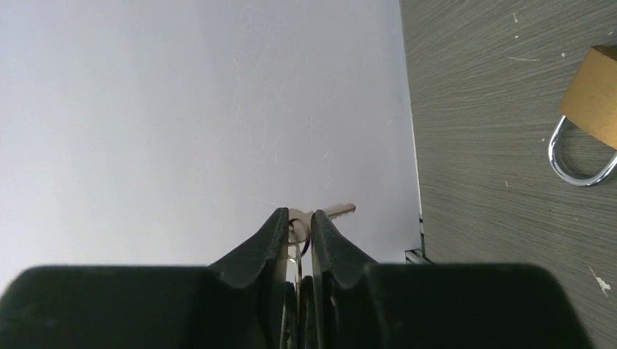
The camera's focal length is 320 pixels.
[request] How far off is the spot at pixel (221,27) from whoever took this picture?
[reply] 585 millimeters
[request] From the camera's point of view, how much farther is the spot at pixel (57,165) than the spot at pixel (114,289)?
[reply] 547 millimeters
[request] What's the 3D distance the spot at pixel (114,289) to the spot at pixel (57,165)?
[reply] 704 millimeters
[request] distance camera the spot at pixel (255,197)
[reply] 630 millimeters
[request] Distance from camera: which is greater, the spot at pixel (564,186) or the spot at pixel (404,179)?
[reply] the spot at pixel (404,179)
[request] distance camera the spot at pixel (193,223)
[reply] 622 millimeters
